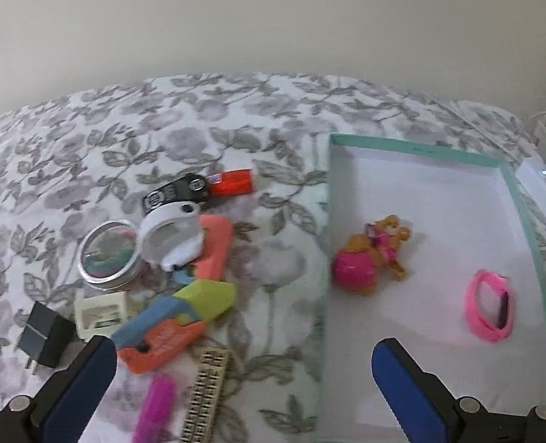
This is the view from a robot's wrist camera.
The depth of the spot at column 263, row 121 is 39 cm.
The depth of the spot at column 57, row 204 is 33 cm.
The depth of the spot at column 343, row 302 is 24 cm.
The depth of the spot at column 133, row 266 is 24 cm.
